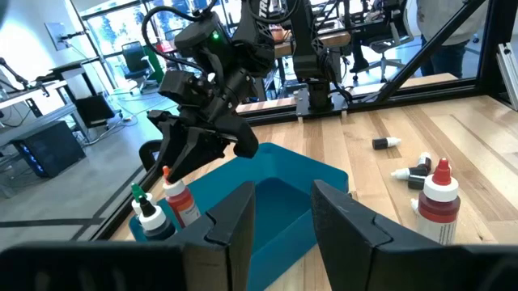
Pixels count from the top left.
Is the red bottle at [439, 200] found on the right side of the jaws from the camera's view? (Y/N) Y.
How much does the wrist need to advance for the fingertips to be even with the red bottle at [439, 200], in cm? ~11.7 centimetres.
